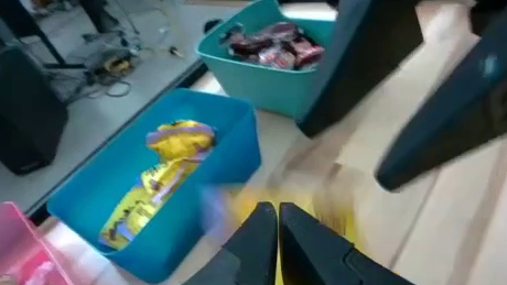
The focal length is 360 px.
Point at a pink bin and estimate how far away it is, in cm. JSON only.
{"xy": [0, 249], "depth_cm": 36.3}
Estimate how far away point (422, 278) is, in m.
0.240
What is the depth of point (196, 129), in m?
0.339
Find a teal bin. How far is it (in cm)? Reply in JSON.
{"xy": [274, 87], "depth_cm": 36.4}
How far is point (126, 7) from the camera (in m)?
4.170
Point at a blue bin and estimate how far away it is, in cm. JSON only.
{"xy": [83, 203], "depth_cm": 35.2}
